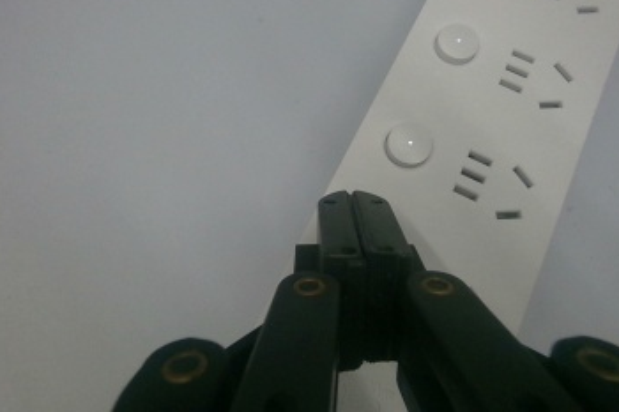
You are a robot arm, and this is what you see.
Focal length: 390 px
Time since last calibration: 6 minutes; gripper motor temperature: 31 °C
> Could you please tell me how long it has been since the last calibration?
It has been 6 minutes since the last calibration.
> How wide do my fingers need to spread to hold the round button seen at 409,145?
Roughly 1.5 cm
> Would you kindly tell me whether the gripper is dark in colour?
Yes, it is dark.
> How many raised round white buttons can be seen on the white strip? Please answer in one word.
Two
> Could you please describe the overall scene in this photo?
A dark gripper with its jaws closed reaches in from the bottom of the view, over a plain pale surface. Beneath and beyond it, a white strip with slotted openings and raised round parts runs diagonally toward the upper right.
